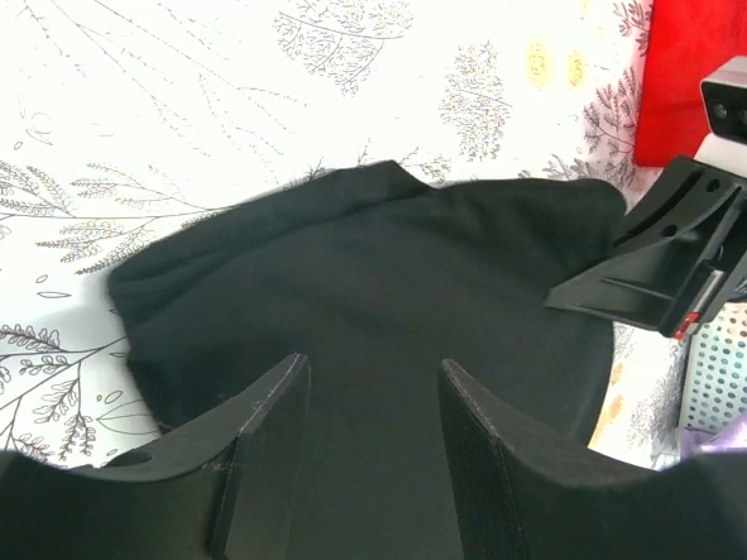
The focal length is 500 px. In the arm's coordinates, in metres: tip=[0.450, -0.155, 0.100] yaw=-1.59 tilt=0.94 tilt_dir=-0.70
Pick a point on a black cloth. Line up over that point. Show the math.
Black cloth: pixel (368, 271)
Spot straight below the gripper: (260, 326)
Offset right in the image: about 0.054 m
Offset up in the image: about 0.018 m
Image right, in the arm's axes = (cos(yaw), sin(yaw)) = (cos(-1.59), sin(-1.59)) = (-0.019, -1.000)
Image up, in the arm's axes = (-sin(yaw), cos(yaw)) = (1.000, -0.019)
Move = offset right * image right + offset up * image up = 0.054 * (-0.019, -1.000) + 0.018 * (1.000, -0.019) = (0.017, -0.054) m
Target = tip + move = (0.450, -0.155) + (0.017, -0.054) = (0.467, -0.209) m
Distance to move = sqrt(0.017^2 + (-0.054)^2) = 0.057 m
Lined up before moving (within 0.02 m)? 0.057 >= 0.02, so no
